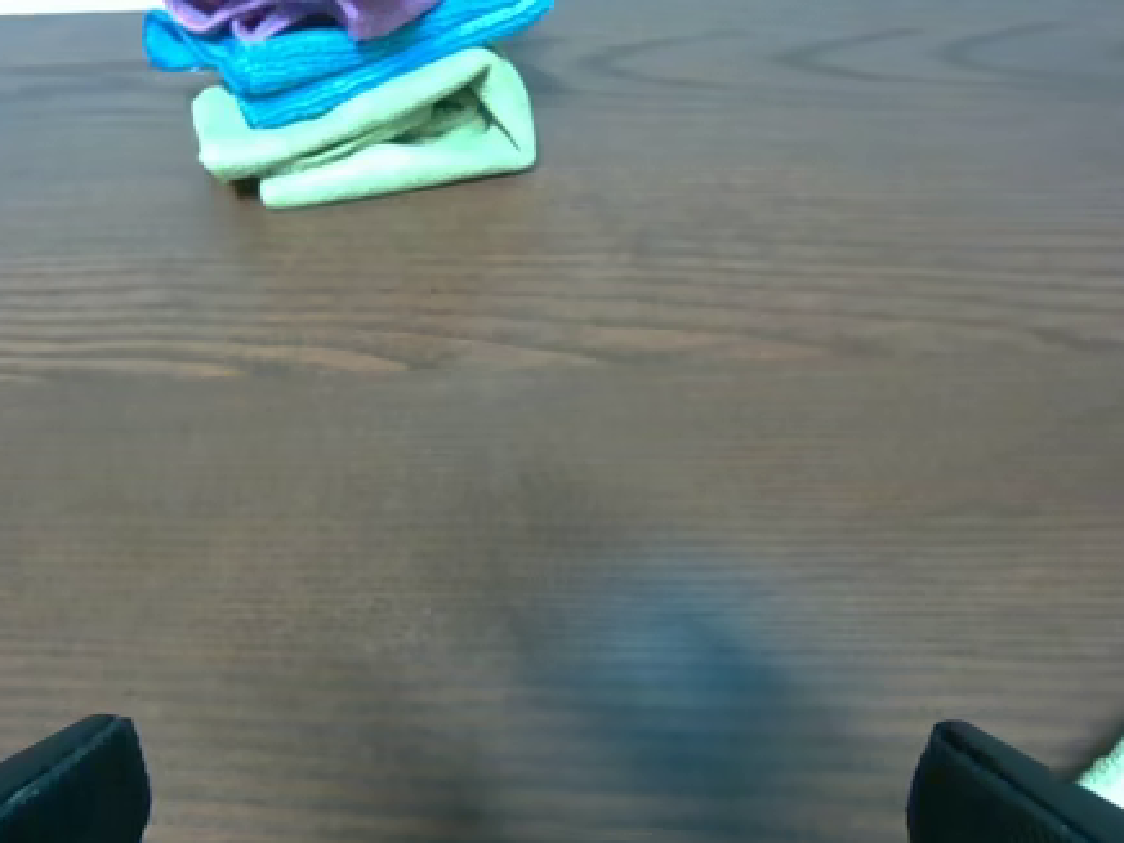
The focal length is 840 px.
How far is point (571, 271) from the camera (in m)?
0.351
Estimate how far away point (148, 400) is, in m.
0.309
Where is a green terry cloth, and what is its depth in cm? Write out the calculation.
Location: (436, 130)
Edges: (198, 155), (530, 107)
Apparent span = sqrt((530 - 198)**2 + (155 - 107)**2) = 335 px
Actual span ~ 15.1 cm
Distance from the camera = focal length * actual span / apparent span = 840 * 15.1 / 335 = 37.9 cm
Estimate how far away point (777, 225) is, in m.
0.370
